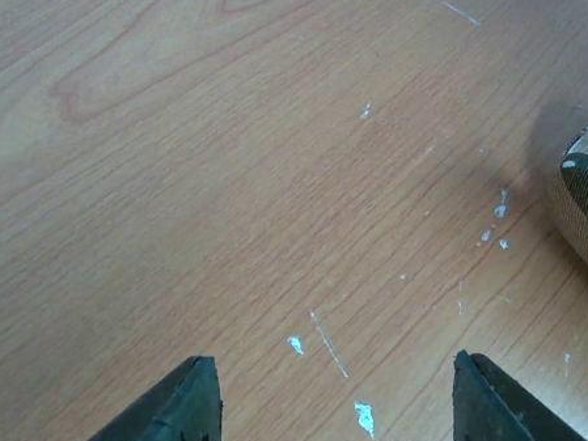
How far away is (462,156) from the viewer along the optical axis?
0.246 m

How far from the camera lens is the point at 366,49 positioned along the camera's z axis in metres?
0.260

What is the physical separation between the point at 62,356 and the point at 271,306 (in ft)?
0.256

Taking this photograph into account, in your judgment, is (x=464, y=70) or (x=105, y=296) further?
(x=464, y=70)

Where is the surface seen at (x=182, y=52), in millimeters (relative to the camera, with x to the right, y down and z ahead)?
(-52, -79, 243)

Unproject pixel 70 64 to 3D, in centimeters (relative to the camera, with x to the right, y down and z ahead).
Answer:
(-10.0, -7.0, 23.3)

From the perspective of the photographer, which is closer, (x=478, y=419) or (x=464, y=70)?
(x=478, y=419)

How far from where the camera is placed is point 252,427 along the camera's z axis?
19.3 centimetres

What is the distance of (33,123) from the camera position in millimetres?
221

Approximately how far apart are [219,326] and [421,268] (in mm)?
89

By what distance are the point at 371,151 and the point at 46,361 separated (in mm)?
158

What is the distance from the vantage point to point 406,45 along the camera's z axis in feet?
0.867

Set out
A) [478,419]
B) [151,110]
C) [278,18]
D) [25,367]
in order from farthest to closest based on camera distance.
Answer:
[278,18], [151,110], [25,367], [478,419]

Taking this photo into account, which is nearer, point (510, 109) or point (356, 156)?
point (356, 156)

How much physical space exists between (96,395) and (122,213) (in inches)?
2.74

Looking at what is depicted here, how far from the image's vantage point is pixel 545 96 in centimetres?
26.6

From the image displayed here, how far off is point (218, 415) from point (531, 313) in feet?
0.561

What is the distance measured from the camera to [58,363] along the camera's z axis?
19.2cm

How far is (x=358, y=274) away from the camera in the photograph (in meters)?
0.218

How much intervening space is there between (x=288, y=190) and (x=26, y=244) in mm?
106

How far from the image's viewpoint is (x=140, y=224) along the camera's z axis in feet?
0.698

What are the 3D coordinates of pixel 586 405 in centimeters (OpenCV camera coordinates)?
(12.4, 7.9, 21.1)

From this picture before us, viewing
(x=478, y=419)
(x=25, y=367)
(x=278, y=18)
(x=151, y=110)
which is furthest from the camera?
(x=278, y=18)
